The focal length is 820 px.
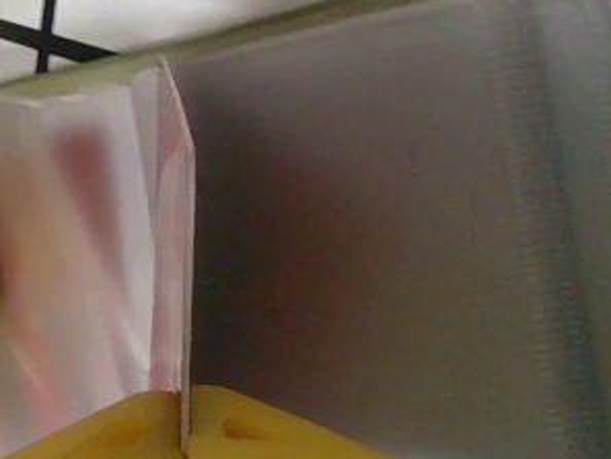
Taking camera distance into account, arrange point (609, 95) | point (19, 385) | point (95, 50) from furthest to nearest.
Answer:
point (19, 385), point (95, 50), point (609, 95)

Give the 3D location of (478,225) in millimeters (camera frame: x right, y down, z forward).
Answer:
(22, -1, 113)

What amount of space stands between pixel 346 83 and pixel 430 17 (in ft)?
0.049

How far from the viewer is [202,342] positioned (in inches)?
5.52

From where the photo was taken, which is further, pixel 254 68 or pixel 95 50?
pixel 95 50

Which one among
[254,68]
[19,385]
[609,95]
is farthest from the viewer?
[19,385]

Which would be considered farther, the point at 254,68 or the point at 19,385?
the point at 19,385

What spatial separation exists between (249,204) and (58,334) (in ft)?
0.182

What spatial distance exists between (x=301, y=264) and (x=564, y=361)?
38 millimetres

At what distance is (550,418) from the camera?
112 mm

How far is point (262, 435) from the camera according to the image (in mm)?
82

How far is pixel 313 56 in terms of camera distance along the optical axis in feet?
0.392

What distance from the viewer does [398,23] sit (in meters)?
0.113

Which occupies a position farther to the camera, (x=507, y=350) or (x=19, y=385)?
(x=19, y=385)

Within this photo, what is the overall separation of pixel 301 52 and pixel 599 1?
0.040m

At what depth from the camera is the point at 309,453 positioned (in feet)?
0.255

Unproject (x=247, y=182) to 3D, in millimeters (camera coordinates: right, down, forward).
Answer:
(-9, -8, 129)

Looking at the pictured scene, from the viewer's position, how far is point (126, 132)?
13.9 cm

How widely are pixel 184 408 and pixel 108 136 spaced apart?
7.2cm

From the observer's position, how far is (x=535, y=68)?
107 millimetres

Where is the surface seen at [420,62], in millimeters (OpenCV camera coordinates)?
(15, -23, 112)

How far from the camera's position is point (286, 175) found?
0.125m
